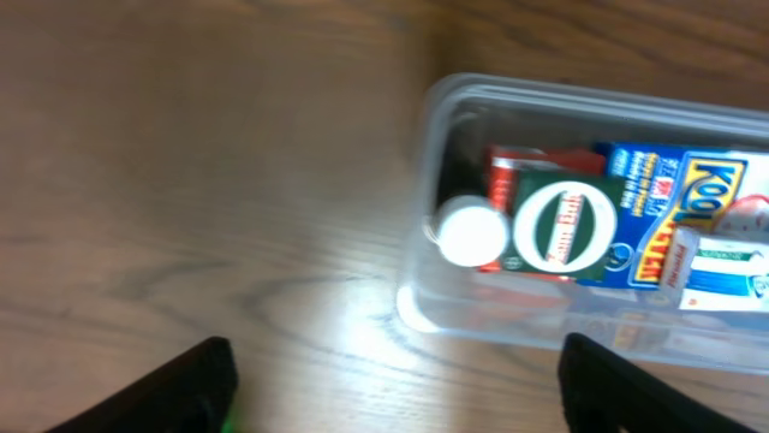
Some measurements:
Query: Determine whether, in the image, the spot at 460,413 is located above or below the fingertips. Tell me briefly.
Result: In the image, the spot at 460,413 is below the fingertips.
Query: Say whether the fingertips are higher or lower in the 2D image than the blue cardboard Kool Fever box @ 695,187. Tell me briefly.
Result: In the 2D image, the fingertips appear lower than the blue cardboard Kool Fever box @ 695,187.
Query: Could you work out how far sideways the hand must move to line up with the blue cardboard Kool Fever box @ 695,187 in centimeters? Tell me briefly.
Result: 19.6 cm to the right or so.
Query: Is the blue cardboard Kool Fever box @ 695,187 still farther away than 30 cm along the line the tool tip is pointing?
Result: no
